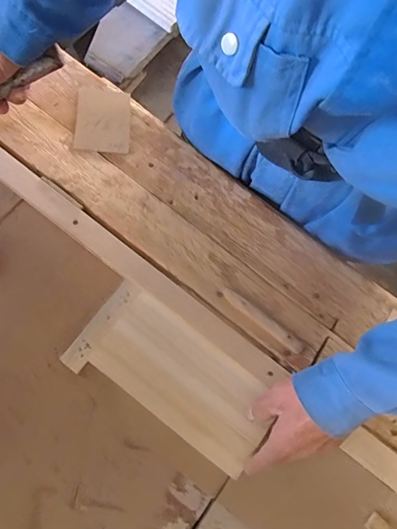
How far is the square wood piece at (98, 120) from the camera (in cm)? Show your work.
Opposite edges: (101, 88), (101, 152)
Real size ≈ 9.1 cm
Apparent size = 152 - 88 = 64 px
Focal length ≈ 400 px
Depth = focal length * real size / apparent size = 400 * 9.1 / 64 = 56.9 cm
